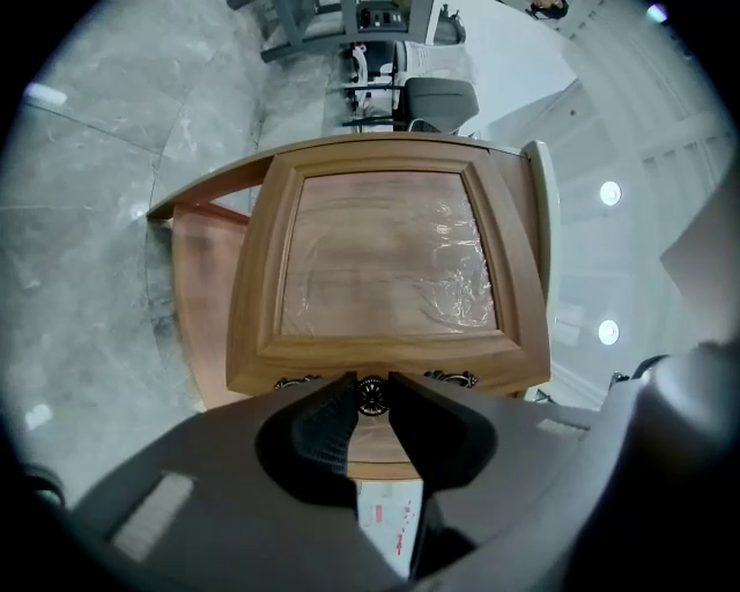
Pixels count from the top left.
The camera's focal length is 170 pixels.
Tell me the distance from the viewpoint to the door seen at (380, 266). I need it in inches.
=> Roughly 5.4 in.
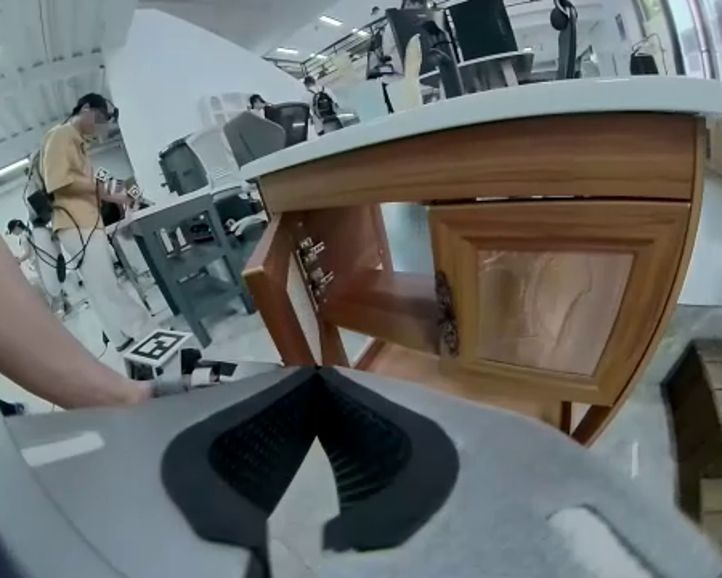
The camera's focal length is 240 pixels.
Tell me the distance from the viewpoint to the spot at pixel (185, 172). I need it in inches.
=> Roughly 65.7 in.
